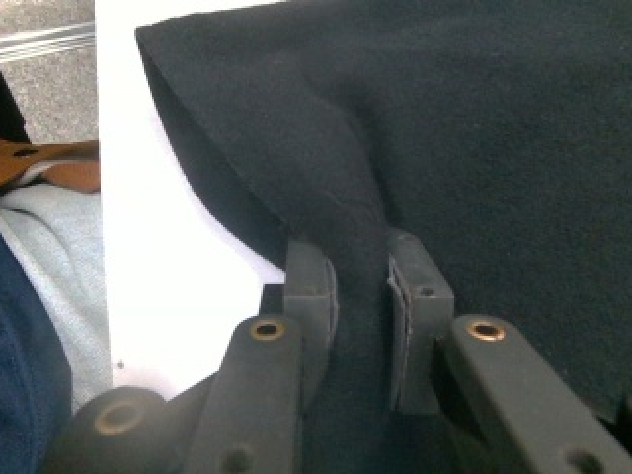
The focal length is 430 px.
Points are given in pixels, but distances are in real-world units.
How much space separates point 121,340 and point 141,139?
2.38 inches

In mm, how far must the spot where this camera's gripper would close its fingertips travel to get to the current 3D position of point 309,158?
29

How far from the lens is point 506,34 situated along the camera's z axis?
15.7 centimetres

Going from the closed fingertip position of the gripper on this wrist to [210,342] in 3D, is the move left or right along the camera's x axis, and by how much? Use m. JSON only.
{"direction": "left", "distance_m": 0.032}

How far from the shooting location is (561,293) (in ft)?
0.37

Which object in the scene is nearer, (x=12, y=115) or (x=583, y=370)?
(x=583, y=370)

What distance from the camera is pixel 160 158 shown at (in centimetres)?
12.8

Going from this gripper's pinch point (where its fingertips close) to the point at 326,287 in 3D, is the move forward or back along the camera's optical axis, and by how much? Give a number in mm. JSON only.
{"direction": "back", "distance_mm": 32}

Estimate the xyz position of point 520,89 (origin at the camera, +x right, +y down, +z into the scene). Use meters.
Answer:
(0.068, -0.049, 0.142)

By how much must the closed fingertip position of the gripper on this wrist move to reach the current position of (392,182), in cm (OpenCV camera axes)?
(1.5, -2.2, 1.7)

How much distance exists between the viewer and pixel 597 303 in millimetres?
111

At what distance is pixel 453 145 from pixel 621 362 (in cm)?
7.4

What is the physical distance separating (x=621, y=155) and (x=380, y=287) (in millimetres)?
98

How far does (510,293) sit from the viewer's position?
0.379 feet

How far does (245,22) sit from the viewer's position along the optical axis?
0.473 feet

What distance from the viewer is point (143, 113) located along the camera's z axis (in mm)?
138

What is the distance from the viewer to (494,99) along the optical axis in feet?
0.46

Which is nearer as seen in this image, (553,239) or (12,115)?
(553,239)

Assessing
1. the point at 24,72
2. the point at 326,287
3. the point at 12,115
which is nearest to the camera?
the point at 326,287

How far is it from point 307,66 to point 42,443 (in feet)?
0.57

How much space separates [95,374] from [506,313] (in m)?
0.18

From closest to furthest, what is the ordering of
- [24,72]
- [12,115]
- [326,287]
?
[326,287], [12,115], [24,72]

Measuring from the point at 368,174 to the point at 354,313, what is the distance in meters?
0.05

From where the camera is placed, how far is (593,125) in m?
0.14

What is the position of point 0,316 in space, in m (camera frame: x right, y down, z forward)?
(-0.146, 0.037, 0.196)

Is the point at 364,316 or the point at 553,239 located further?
the point at 553,239

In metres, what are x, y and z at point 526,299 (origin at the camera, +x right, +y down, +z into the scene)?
(0.056, 0.017, 0.114)
